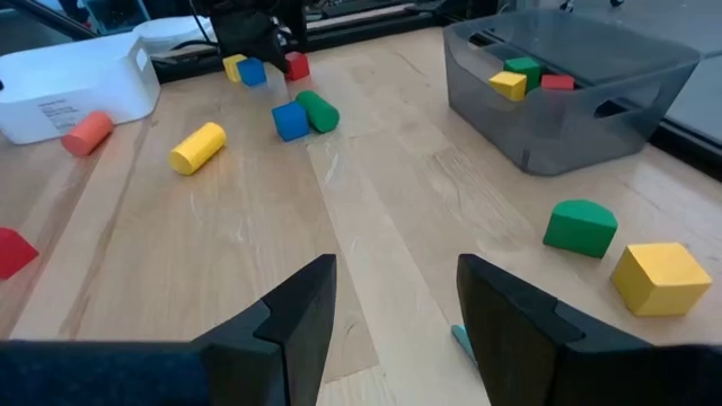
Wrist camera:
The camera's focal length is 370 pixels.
If the image centre were the origin and the x-axis pointed left, would the yellow cube at (660, 280)'s x value be negative or positive? negative
If the green block at (582, 223) started tipping sideways toward the green cylinder at (324, 116), which side of the green block at (582, 223), left or right as the camera sees it, would need a brace? left
Which direction in the picture, left or right, would the green cylinder at (324, 116) travel if it were pushed directly away from the gripper? left
Turning the picture a quarter turn counterclockwise, is the green block at (582, 223) then below or above the blue cube at (289, 113)? above
Suppose the picture were reflected as in a mirror. Where would the gripper sit relative to the blue cube at (289, 113), right or left? left
A scanner reads this picture one horizontal line at a time, beginning with the top line. Which of the green block at (582, 223) or the blue cube at (289, 113) does it reach first? the blue cube
